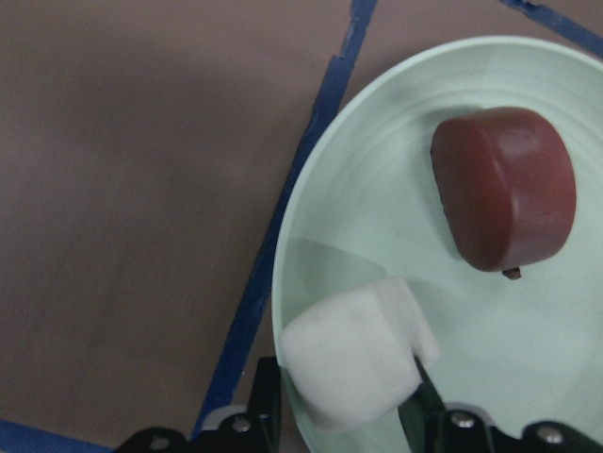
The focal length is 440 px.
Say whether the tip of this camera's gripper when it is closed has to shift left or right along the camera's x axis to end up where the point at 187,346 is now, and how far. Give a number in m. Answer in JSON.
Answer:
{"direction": "left", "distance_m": 0.056}

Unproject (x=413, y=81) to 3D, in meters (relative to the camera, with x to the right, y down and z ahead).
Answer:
(0.042, -0.056, 0.167)

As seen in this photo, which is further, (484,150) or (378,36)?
(378,36)

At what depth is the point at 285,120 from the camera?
17.7 cm

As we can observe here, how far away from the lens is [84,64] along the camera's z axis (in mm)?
162

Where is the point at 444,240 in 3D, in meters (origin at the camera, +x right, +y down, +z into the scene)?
(0.059, 0.005, 0.184)

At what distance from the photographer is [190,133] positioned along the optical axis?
0.169m

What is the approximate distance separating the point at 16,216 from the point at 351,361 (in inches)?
4.99

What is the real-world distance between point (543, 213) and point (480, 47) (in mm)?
68

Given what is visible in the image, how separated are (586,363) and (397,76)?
0.151 m

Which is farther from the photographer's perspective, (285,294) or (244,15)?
(244,15)

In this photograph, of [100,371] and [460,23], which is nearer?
[100,371]

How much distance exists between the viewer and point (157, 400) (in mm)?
160

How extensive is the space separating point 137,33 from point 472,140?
13.1cm

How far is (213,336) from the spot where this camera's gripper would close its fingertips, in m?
0.050

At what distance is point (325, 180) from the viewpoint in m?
0.163

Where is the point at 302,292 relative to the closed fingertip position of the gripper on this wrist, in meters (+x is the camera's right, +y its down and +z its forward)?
(-0.013, -0.034, 0.000)

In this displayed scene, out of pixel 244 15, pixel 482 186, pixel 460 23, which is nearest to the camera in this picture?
pixel 482 186

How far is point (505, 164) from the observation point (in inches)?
5.84

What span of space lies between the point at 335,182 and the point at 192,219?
0.185 ft

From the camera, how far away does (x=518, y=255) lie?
155 millimetres

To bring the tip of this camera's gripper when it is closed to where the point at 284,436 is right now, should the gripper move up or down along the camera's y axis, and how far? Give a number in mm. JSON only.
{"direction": "down", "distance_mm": 23}

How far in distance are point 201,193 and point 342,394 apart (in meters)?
0.089

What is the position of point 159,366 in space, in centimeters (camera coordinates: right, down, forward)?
(-5.3, 5.1, 16.1)

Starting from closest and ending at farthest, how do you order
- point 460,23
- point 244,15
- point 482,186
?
point 482,186 < point 244,15 < point 460,23

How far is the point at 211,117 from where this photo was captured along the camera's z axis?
171 mm

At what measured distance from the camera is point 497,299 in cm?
18.8
